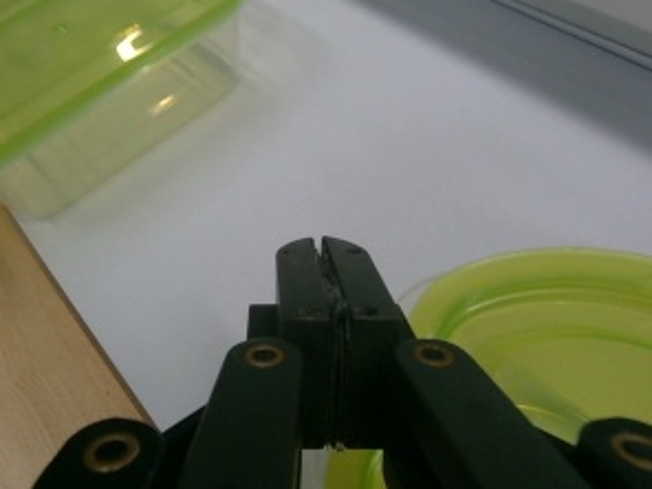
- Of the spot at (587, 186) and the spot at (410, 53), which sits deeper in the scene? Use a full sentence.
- Between the spot at (587, 186) and the spot at (410, 53), the more distant from the lens is the spot at (410, 53).
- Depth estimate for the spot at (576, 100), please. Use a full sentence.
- The spot at (576, 100) sits 21.7 centimeters from the camera.
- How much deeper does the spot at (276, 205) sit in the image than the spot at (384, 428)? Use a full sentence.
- The spot at (276, 205) is more remote from the camera than the spot at (384, 428) by 12.0 centimeters.
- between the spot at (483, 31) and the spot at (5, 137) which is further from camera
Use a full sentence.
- As for the spot at (483, 31) and the spot at (5, 137), the farther away is the spot at (483, 31).
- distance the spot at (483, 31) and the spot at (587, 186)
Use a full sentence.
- From the spot at (483, 31) to the spot at (587, 186) it is 9.6 centimeters.
